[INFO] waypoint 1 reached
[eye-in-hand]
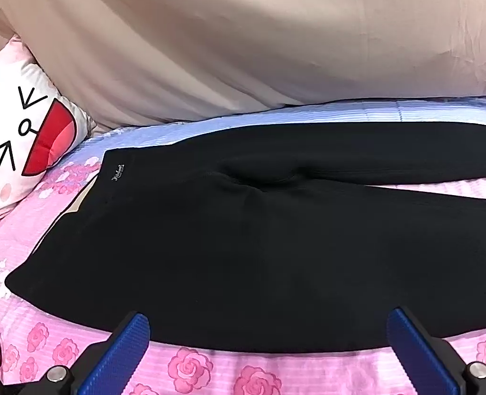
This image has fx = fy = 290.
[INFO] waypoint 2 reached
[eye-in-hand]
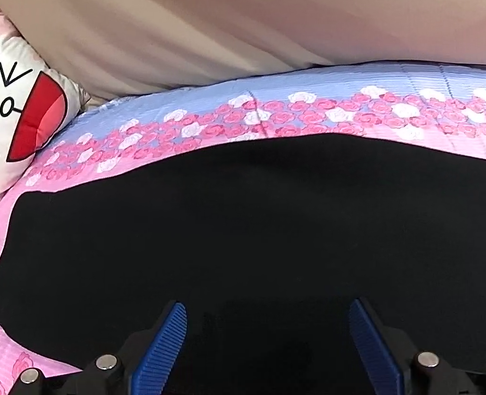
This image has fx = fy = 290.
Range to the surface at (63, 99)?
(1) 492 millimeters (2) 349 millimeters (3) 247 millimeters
1

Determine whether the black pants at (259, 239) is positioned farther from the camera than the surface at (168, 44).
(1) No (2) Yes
1

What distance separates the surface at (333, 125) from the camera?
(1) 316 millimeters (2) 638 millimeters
1

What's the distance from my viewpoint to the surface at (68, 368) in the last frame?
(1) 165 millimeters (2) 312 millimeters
1

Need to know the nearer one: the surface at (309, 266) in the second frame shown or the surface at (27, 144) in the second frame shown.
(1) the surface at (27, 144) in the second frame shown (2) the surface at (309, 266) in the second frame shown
2

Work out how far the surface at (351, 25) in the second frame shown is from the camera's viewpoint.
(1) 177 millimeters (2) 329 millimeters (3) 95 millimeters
2

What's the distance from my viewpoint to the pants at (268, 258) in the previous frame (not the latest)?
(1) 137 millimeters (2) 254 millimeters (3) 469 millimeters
2

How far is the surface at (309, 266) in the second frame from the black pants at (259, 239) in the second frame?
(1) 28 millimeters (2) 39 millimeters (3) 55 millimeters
2

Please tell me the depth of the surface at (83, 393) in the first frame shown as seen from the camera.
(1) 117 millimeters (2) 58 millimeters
2

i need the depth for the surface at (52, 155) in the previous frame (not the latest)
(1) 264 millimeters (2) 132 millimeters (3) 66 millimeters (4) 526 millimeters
4

